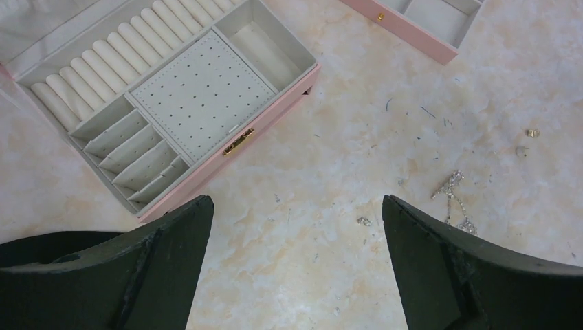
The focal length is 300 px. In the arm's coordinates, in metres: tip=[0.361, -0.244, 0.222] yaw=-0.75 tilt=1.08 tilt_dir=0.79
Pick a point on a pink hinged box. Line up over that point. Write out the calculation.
Pink hinged box: at (192, 96)
Going straight down, the gripper lands at: (284, 218)
Gap right in the picture ≈ -0.092 m
Gap up in the picture ≈ 0.111 m
Picture right, in the arm's axes = (cos(yaw), sin(yaw)) = (cos(-0.75), sin(-0.75)) = (0.732, -0.682)
Picture up, in the arm's axes = (-sin(yaw), cos(yaw)) = (0.682, 0.732)
Move = gap right * picture right + gap up * picture up = -0.092 * (0.732, -0.682) + 0.111 * (0.682, 0.732) = (0.008, 0.144) m
Target = tip + move = (0.361, -0.244) + (0.008, 0.144) = (0.369, -0.100) m
Length of the move = sqrt(0.008^2 + 0.144^2) = 0.144 m
Lined up already (within 0.02 m)? 0.144 >= 0.02, so no
